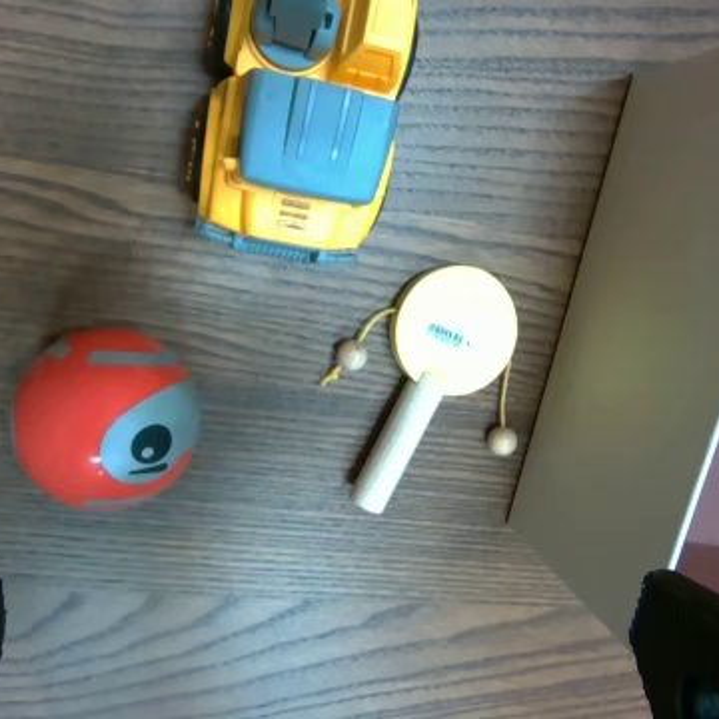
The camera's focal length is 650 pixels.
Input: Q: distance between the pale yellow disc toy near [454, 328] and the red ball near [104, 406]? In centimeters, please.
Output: 13.1
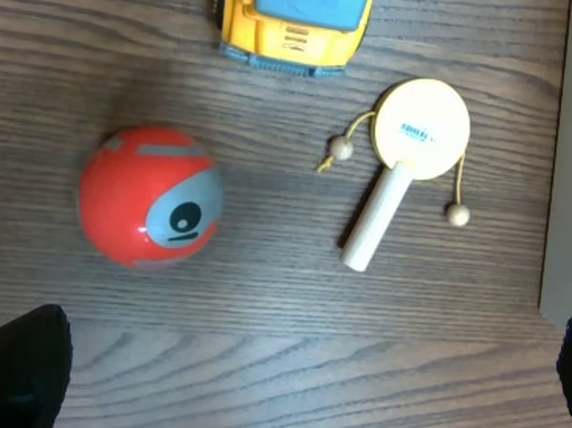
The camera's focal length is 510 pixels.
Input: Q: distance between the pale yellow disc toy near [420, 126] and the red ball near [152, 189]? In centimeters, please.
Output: 13.0
